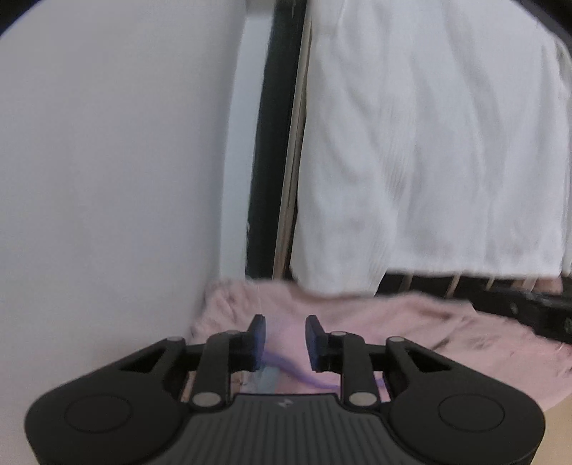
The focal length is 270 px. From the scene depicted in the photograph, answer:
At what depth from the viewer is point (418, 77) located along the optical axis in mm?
312

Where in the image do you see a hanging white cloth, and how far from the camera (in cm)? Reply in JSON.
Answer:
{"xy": [428, 143], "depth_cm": 35.6}

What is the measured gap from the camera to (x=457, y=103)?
329 millimetres

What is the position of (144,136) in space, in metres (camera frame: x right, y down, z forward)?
(-0.132, -0.114, 0.202)

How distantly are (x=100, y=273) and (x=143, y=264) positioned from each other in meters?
0.076

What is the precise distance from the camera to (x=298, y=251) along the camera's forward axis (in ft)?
1.336

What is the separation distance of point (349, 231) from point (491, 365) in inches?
14.38

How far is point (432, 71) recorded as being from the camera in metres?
0.308

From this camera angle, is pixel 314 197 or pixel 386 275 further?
pixel 386 275

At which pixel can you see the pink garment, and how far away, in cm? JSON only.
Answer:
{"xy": [410, 321], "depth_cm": 43.2}

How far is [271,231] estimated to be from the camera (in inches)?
19.53

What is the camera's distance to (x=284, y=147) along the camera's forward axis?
44.0cm

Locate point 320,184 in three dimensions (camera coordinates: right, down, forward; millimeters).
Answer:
(48, -103, 361)

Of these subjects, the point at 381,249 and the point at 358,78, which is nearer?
the point at 358,78

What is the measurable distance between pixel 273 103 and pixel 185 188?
24.9cm

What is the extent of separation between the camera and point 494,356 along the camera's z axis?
0.365m

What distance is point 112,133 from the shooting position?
0.152 meters

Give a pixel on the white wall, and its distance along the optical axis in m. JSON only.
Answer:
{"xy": [107, 179], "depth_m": 0.162}

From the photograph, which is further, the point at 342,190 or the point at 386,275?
the point at 386,275

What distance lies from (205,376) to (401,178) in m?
0.402
